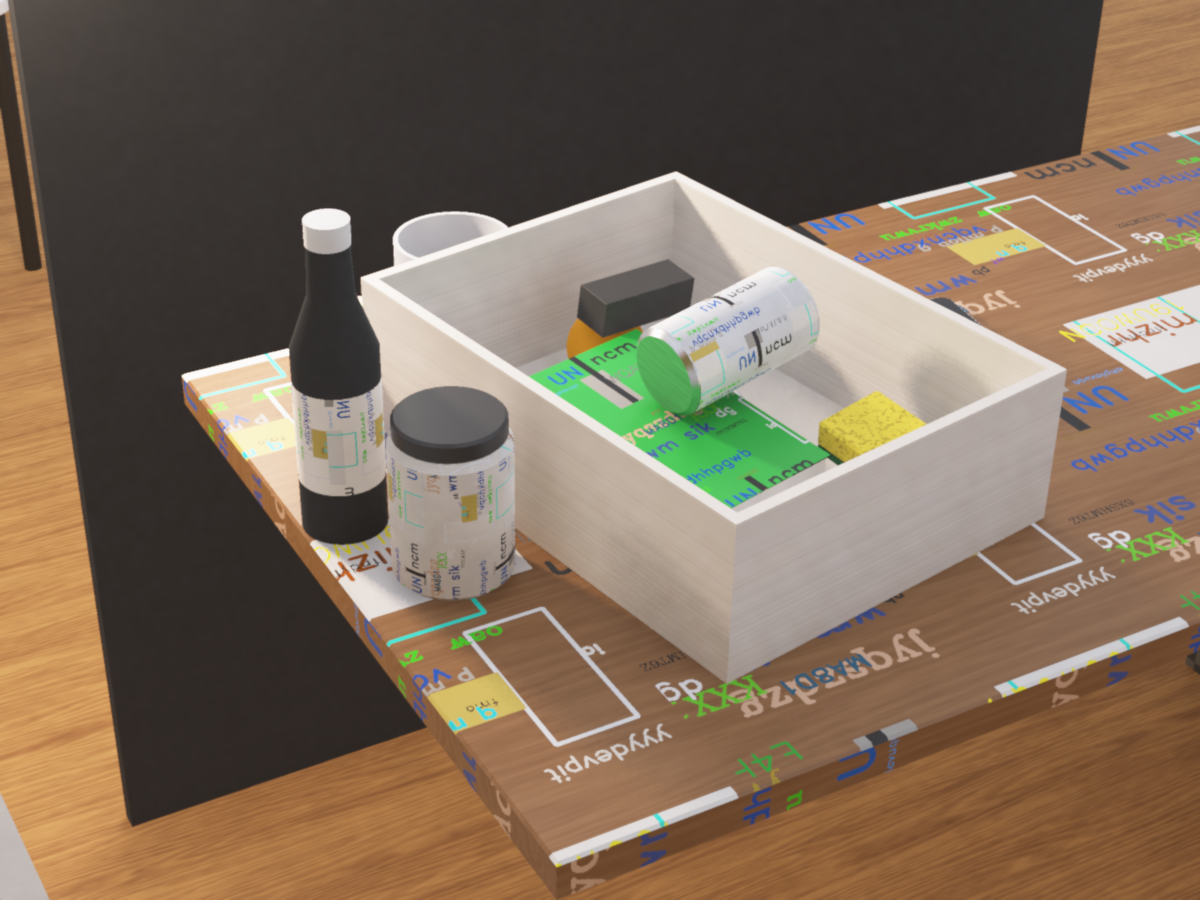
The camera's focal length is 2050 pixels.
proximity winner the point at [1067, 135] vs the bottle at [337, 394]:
The bottle at [337, 394]
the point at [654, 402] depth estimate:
4.7 ft
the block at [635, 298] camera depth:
5.0 ft
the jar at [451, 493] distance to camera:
4.3 ft
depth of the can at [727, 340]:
4.6 ft
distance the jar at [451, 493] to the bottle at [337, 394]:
0.4 ft
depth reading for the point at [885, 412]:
4.7 ft
